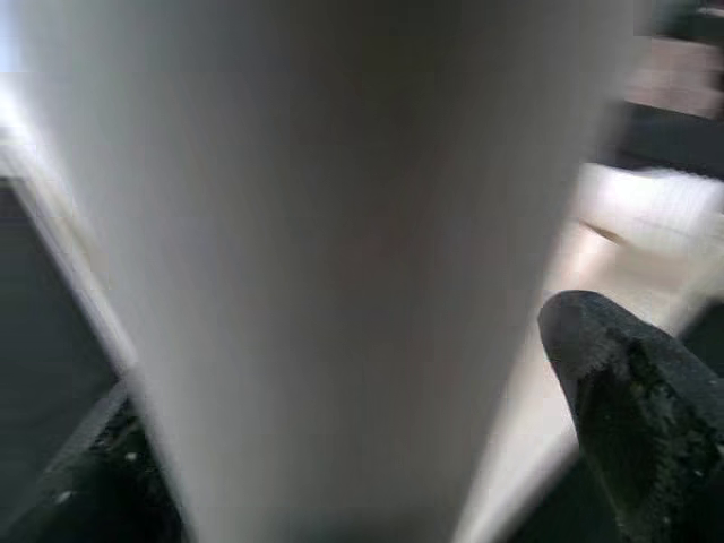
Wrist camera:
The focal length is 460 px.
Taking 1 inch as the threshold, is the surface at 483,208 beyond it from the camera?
yes
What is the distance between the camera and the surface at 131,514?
~2.5 inches
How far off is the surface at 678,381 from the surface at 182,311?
~2.5 inches
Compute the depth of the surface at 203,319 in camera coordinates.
~1.8 inches
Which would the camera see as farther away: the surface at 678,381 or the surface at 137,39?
the surface at 678,381
